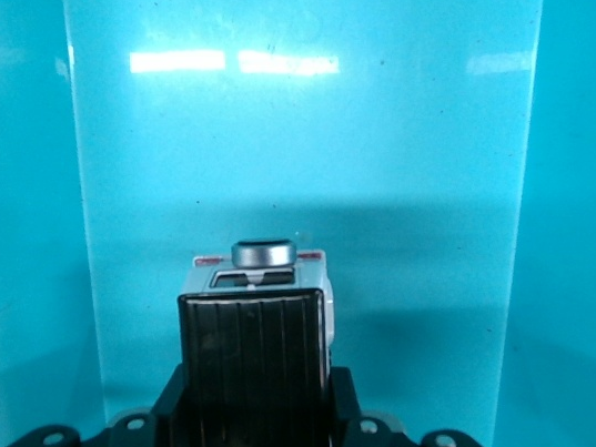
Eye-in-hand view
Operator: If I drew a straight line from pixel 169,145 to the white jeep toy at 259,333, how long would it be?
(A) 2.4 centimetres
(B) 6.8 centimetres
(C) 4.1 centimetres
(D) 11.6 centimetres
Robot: D
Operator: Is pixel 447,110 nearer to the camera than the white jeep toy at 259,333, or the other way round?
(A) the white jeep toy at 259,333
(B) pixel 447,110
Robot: A
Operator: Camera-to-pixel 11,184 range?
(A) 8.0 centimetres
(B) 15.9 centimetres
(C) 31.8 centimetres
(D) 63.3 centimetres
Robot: B
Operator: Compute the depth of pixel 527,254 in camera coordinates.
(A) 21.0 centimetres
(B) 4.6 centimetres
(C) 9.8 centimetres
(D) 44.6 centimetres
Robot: A
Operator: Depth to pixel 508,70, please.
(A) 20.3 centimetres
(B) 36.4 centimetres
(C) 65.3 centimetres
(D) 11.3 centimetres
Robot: A
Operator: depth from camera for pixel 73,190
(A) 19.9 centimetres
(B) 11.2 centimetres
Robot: A
